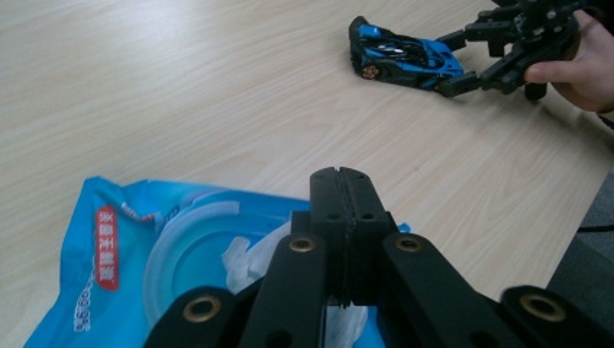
width (the car):
6 cm
the car distance to camera:
35 cm
the car real-world length:
13 cm
